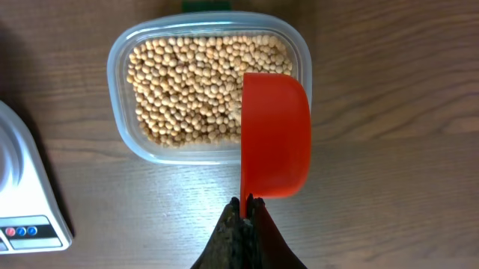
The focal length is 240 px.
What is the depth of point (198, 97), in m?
0.217
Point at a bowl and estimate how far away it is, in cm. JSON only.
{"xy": [220, 23], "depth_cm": 17.7}
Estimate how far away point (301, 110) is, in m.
0.100
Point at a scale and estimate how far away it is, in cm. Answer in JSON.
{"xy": [34, 228], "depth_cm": 29.6}
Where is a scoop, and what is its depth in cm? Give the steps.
Pixel: (275, 112)
Opposite edges: (275, 197), (276, 74)
Size in the image = sqrt((276 - 275)**2 + (197 - 74)**2) = 123 px
True size ~ 5.4 cm
Depth = focal length * true size / size in the image = 240 * 5.4 / 123 = 10.5 cm
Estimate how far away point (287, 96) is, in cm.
10.1
